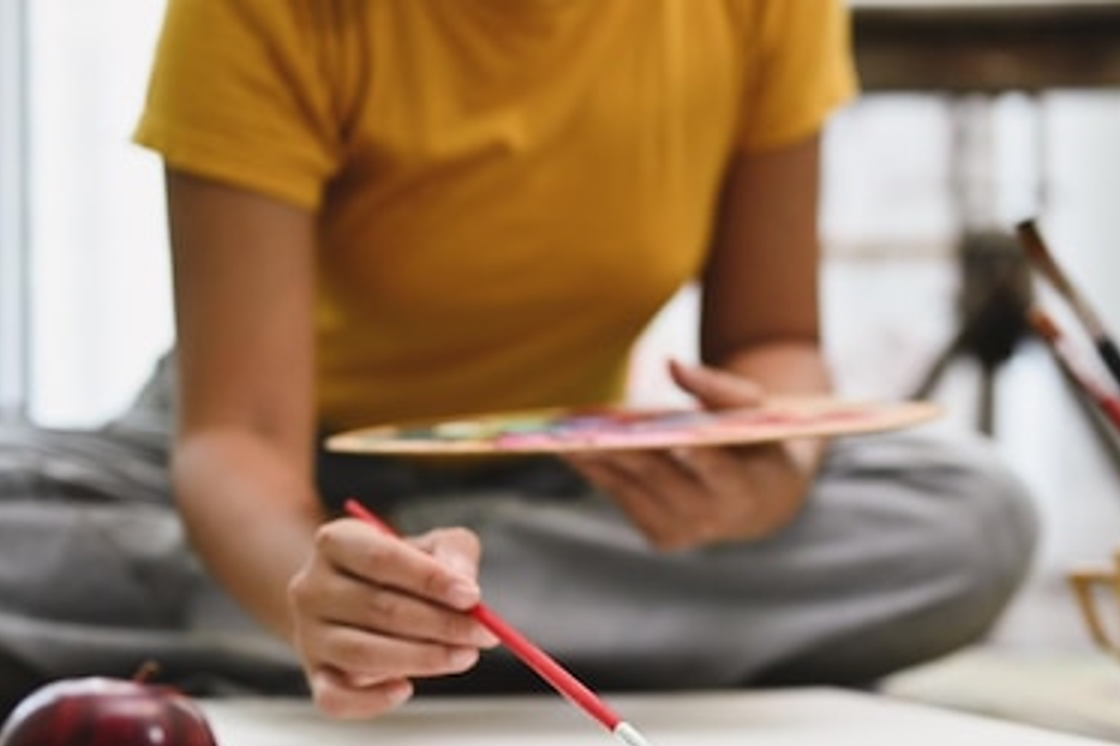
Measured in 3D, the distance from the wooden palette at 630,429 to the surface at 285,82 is 1.0 ft.
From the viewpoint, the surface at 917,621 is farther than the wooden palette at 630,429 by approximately 1.5 ft.
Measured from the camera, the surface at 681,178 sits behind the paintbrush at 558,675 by 1.9 ft.
